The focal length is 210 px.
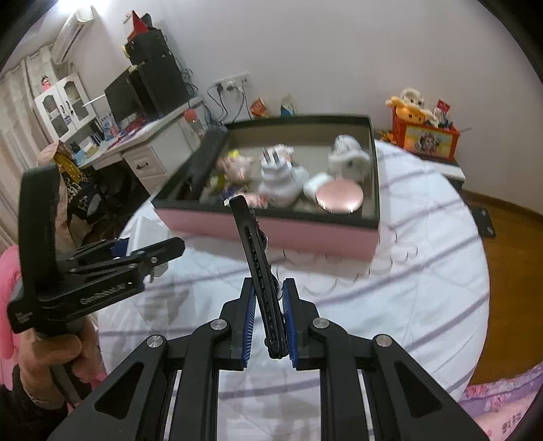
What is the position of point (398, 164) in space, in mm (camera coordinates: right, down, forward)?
(200, -105, 262)

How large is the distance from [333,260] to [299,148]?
225 mm

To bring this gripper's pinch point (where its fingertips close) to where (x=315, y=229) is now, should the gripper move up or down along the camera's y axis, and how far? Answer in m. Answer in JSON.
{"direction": "up", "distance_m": 0.039}

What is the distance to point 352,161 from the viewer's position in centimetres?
22.4

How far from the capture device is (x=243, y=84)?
98.2 cm

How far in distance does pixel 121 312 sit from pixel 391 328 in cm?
30.6

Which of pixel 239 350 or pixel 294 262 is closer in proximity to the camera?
pixel 239 350

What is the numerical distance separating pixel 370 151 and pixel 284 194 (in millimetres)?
151

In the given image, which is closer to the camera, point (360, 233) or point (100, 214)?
point (360, 233)

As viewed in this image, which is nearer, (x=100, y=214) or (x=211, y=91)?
(x=211, y=91)

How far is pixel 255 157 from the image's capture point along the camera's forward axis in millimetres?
356

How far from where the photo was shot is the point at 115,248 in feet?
0.565

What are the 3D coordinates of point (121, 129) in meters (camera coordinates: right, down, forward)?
(-1.352, -0.953, 1.411)

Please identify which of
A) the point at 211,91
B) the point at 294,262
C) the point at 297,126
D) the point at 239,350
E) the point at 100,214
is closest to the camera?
the point at 239,350

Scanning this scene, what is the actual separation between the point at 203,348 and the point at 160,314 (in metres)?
0.177

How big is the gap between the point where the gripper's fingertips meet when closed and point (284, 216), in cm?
7.5

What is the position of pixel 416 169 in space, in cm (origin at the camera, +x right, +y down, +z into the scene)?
(22.1, -9.4, 24.5)

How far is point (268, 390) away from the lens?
13.3 centimetres

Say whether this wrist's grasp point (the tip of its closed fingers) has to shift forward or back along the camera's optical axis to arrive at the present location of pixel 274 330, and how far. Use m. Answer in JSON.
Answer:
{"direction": "back", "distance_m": 0.034}

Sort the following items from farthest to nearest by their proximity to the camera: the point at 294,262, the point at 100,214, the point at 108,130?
the point at 108,130, the point at 100,214, the point at 294,262

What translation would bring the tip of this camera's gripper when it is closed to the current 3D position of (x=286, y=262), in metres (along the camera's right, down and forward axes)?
(0.018, -0.006, 0.082)

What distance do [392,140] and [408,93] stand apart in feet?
0.924

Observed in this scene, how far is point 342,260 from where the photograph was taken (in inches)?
7.71

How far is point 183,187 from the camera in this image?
0.915 ft

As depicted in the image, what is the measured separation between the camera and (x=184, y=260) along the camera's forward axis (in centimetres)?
24.5

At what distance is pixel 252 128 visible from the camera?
366 mm

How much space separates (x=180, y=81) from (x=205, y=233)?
1234 mm
